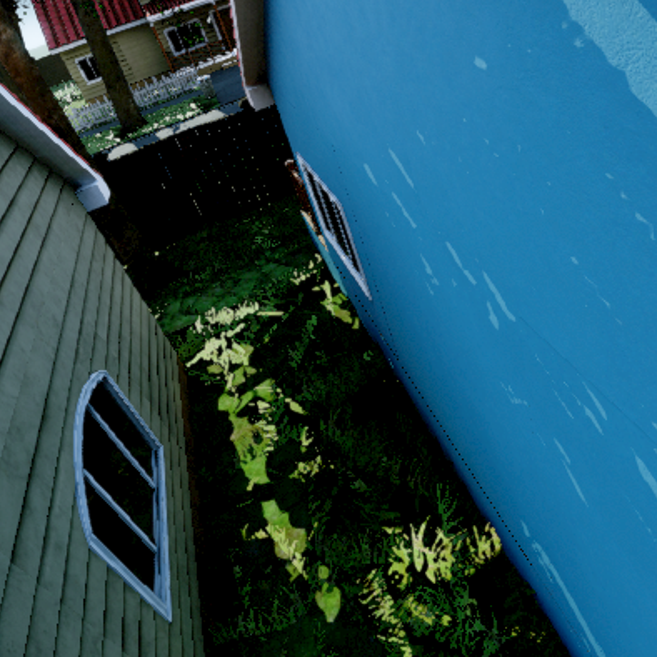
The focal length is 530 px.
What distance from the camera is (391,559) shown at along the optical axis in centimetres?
572

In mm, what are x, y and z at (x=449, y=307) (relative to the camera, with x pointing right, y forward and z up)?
(820, 3570, 156)

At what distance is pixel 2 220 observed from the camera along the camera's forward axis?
4.78m

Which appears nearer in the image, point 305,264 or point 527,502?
point 527,502

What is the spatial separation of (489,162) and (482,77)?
1.18 ft

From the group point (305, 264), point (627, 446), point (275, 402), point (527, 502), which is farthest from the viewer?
point (305, 264)

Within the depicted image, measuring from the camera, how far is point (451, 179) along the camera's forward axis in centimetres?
254

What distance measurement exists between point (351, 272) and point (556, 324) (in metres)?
5.14

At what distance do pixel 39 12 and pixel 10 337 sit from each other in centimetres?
3116

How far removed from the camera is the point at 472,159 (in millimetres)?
2209

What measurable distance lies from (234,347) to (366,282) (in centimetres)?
351

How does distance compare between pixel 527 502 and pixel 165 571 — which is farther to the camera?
pixel 165 571

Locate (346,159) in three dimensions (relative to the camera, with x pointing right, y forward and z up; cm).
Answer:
(16, 458, 152)

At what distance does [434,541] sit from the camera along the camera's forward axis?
5.99 metres

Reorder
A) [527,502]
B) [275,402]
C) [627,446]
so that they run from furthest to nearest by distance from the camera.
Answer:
[275,402]
[527,502]
[627,446]

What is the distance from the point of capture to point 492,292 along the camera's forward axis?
8.86 ft

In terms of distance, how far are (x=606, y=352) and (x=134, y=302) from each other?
6.96 meters

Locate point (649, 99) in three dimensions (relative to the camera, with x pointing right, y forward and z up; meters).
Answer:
(0.76, 1.18, 0.55)

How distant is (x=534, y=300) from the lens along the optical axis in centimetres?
228

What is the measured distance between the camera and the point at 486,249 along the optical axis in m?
2.52

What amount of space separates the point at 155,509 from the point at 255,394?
2875 millimetres

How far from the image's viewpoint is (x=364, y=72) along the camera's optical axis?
120 inches

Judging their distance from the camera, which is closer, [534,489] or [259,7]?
[534,489]
